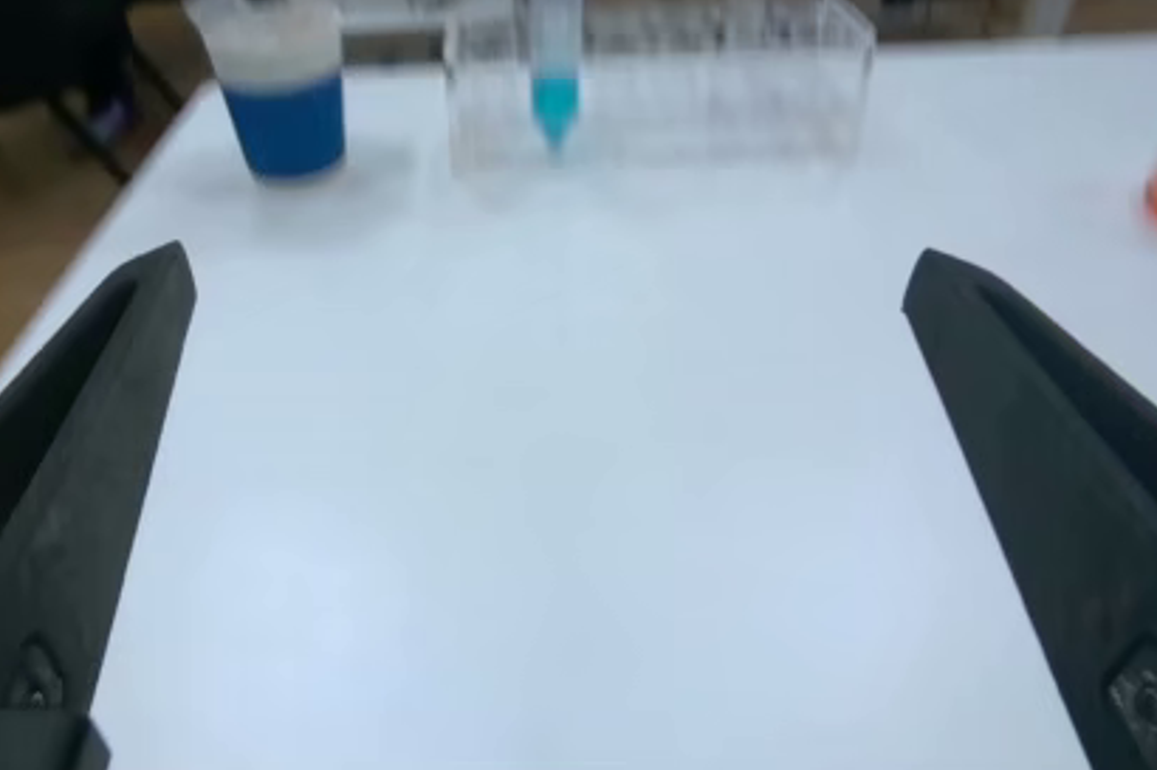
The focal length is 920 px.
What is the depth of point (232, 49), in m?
0.48
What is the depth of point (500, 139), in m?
0.56
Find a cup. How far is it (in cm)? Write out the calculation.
Position in the image: (277, 38)
Edge pixels: (263, 0), (317, 173)
Size in the image = √((317 - 263)² + (173 - 0)²) = 181 px
Actual size ≈ 10.8 cm
Depth = focal length × actual size / size in the image = 920 × 10.8 / 181 = 54.9 cm
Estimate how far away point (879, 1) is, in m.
2.76
